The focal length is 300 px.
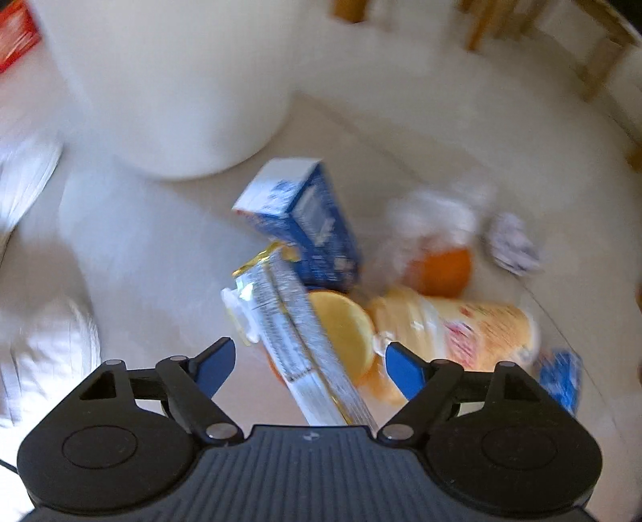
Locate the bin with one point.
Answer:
(180, 88)

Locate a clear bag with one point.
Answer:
(433, 217)

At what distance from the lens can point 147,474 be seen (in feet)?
0.125

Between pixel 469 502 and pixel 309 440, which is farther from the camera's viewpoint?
pixel 309 440

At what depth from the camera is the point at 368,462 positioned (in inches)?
1.90

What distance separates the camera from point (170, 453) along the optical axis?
4.5 cm

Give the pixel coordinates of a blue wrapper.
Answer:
[562, 378]

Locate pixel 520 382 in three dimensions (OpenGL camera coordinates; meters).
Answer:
(0.059, -0.032, -0.071)

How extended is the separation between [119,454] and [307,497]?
0.038m

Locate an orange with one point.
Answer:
[441, 273]

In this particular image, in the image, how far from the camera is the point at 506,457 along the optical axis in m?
0.042

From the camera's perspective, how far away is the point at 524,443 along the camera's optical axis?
1.78 inches

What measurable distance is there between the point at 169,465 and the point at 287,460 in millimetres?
23

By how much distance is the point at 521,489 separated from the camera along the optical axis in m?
0.034

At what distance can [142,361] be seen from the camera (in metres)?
0.256

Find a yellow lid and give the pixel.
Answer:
(341, 329)

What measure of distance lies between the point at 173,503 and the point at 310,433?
32 mm

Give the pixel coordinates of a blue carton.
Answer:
[304,224]

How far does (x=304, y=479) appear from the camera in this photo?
0.144 ft

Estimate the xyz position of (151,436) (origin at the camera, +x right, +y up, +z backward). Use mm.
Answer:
(-37, -35, -49)
